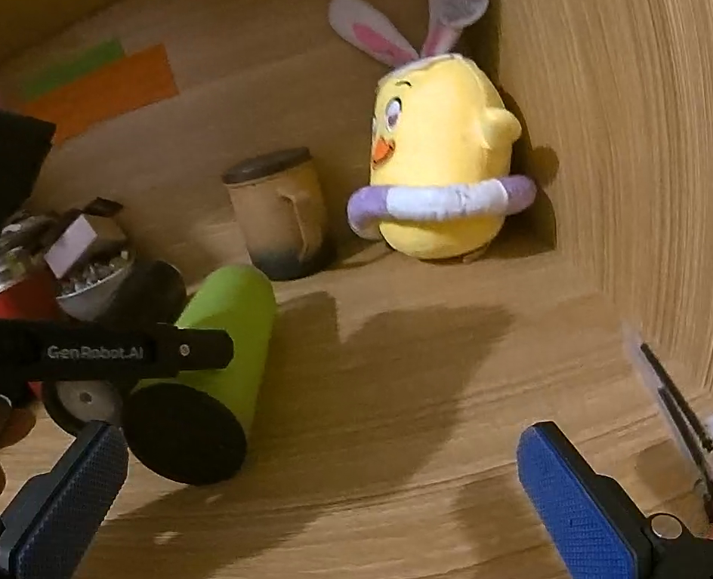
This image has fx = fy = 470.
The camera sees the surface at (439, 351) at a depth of 29 centimetres.
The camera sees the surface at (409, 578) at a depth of 15 centimetres.
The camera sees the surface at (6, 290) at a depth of 29 centimetres.
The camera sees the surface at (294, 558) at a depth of 17 centimetres.
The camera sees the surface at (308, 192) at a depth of 40 centimetres.
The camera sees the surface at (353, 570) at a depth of 16 centimetres.
